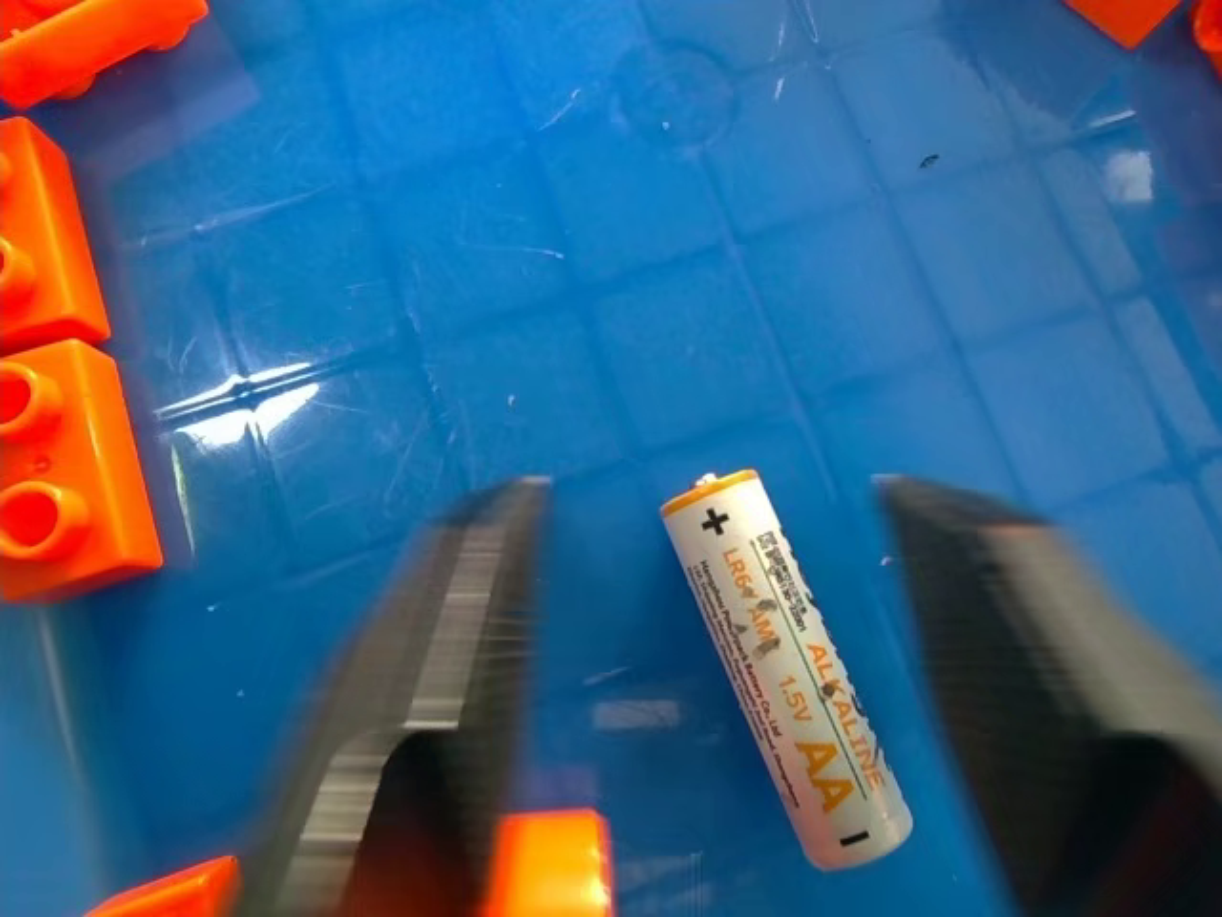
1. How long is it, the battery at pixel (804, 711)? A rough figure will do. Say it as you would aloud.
Five centimetres.
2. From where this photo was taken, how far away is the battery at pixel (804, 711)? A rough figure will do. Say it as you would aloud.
Ten centimetres.
